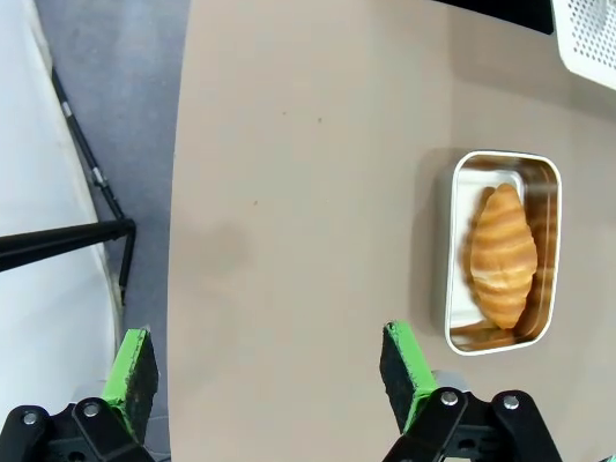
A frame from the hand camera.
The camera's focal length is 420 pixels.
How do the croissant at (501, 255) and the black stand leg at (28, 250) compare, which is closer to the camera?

croissant

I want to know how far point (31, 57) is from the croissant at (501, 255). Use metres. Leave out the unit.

1.46

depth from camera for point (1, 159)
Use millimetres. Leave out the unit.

794

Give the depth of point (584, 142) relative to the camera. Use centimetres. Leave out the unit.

43

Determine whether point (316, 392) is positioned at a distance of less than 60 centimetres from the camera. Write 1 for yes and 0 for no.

1

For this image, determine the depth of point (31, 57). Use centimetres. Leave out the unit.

111

